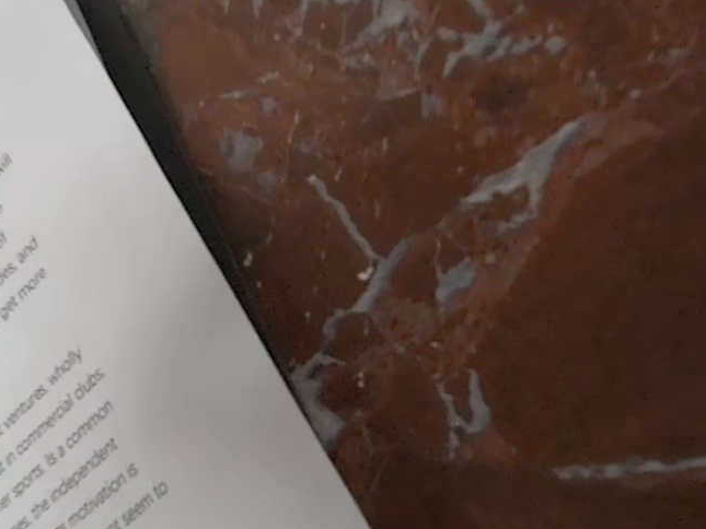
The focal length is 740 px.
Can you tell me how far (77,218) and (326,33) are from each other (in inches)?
2.43

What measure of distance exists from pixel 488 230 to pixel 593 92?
2.5cm

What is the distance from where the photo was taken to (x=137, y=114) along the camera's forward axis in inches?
5.98

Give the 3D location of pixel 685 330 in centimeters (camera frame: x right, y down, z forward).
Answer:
(4.7, 1.0, 11.6)

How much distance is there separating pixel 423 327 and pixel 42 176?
0.288ft

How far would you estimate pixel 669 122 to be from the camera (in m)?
0.120

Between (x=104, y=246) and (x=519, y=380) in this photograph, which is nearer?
(x=519, y=380)

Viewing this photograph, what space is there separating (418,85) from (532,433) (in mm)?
58

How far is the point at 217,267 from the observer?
0.456ft

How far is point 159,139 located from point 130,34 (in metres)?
0.023

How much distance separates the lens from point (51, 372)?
0.488ft

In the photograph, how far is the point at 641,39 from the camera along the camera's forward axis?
4.84 inches

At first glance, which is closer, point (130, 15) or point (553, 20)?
point (553, 20)

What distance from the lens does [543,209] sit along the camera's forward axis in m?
0.124

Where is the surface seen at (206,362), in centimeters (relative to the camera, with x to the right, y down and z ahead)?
(-2.9, 1.8, 13.7)

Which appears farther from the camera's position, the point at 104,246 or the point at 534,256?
the point at 104,246

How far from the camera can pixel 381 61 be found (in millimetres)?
136

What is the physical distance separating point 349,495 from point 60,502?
0.207 feet

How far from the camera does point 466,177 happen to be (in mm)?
129

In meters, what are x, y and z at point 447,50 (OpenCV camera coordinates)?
(0.015, -0.033, 0.132)

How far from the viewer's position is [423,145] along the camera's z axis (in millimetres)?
132
